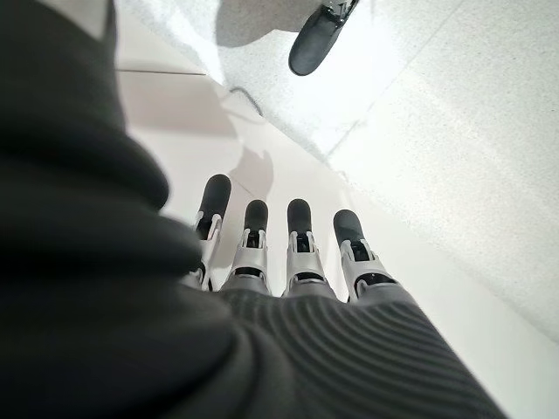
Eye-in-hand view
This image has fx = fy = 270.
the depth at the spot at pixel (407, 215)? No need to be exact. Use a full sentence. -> The picture puts the spot at pixel (407, 215) at a depth of 63 centimetres.
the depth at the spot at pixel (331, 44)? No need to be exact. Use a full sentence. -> The picture puts the spot at pixel (331, 44) at a depth of 48 centimetres.
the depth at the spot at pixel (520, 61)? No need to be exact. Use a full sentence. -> The picture puts the spot at pixel (520, 61) at a depth of 50 centimetres.
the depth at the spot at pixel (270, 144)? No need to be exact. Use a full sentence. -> The picture puts the spot at pixel (270, 144) at a depth of 43 centimetres.
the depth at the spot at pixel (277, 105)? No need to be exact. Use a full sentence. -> The picture puts the spot at pixel (277, 105) at a depth of 54 centimetres.
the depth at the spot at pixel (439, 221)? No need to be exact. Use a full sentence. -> The picture puts the spot at pixel (439, 221) at a depth of 63 centimetres.
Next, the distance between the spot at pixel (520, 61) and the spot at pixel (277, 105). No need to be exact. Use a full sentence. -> The distance of the spot at pixel (520, 61) from the spot at pixel (277, 105) is about 43 centimetres.
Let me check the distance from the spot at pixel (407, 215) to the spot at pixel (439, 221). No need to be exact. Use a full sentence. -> The vector from the spot at pixel (407, 215) to the spot at pixel (439, 221) has a length of 7 centimetres.
